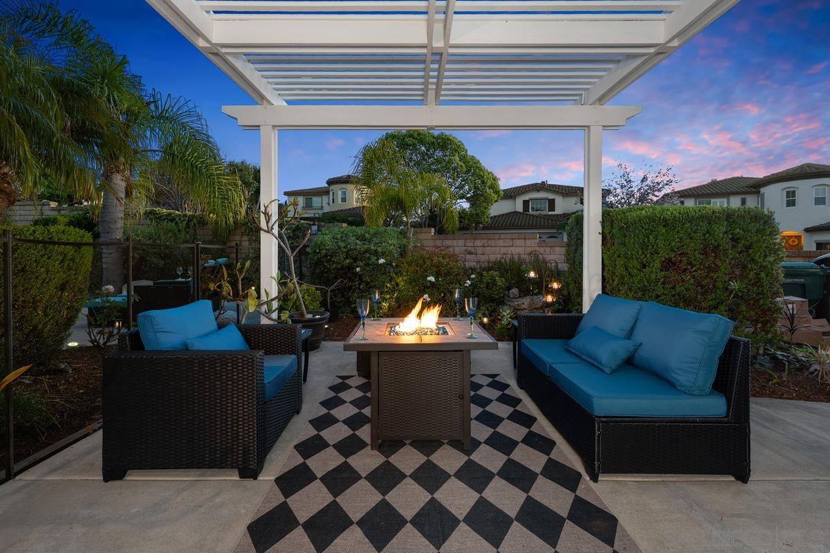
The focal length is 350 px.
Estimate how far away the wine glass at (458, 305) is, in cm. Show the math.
Endpoints: (458, 288), (458, 319)
Real size: about 22.7 cm
Apparent size = 319 - 288 = 31 px
Depth = focal length * real size / apparent size = 350 * 22.7 / 31 = 256.3 cm
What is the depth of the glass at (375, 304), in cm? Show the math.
Endpoints: (376, 289), (373, 318)
Real size: about 21.4 cm
Apparent size = sqrt((376 - 373)^2 + (318 - 289)^2) = 29 px
Depth = focal length * real size / apparent size = 350 * 21.4 / 29 = 258.3 cm
